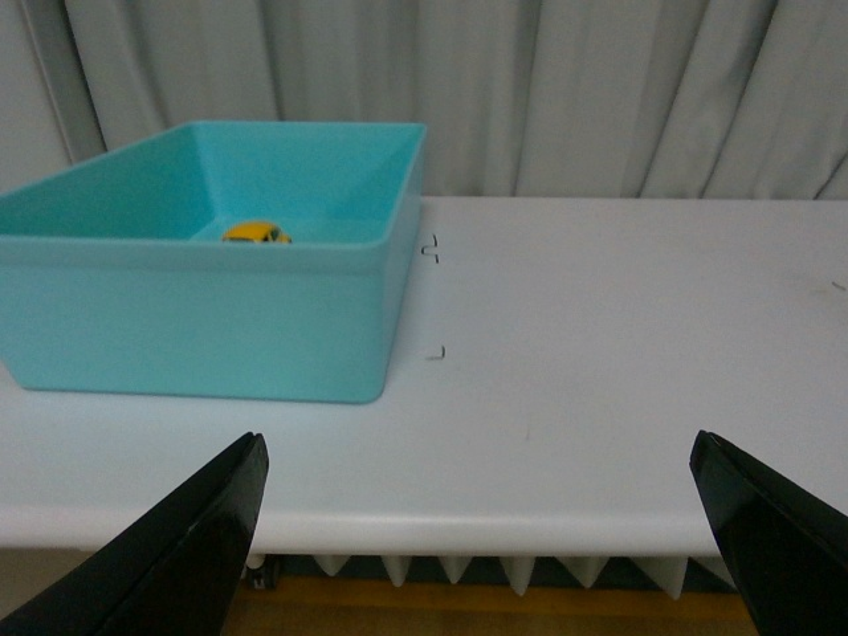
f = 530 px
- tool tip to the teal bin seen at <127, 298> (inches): 10.4
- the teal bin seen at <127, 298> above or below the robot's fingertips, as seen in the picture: above
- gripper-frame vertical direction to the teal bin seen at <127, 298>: down
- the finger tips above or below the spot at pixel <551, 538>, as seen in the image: above
